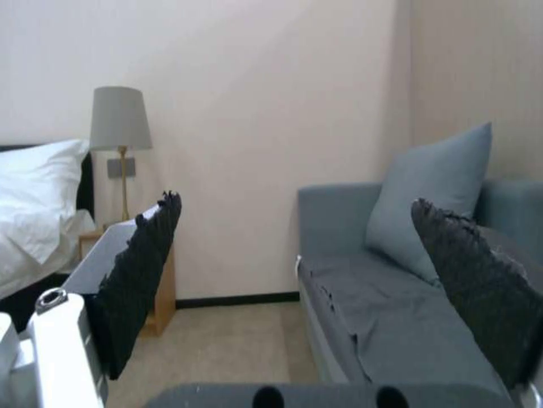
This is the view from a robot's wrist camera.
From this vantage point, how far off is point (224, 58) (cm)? 176 centimeters
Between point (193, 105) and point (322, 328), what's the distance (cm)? 136 centimeters
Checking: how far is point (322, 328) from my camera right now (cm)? 90 centimeters
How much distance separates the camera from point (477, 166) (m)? 1.01 meters
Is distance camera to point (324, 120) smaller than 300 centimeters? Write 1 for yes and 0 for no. 1
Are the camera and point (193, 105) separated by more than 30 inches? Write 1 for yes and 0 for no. 1
